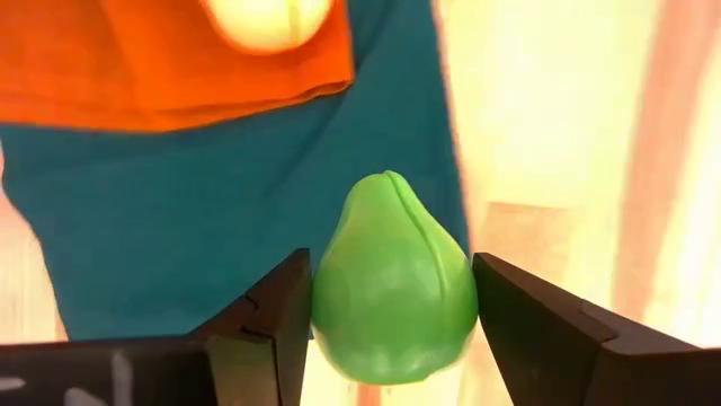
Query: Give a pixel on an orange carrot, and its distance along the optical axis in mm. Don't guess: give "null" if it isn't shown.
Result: null
Query: Give a pixel on a green pear, and its distance along the optical axis in mm. Don't guess: give "null" if it isn't shown.
Result: (392, 280), 94 mm
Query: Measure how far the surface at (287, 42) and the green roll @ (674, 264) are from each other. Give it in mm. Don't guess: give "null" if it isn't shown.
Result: null
Query: Is the orange cloth @ (169, 67) more distant from the camera than 240 mm? Don't guess: give "null" if it isn't shown.
Result: Nope
Query: is there a teal cloth here
Result: Yep
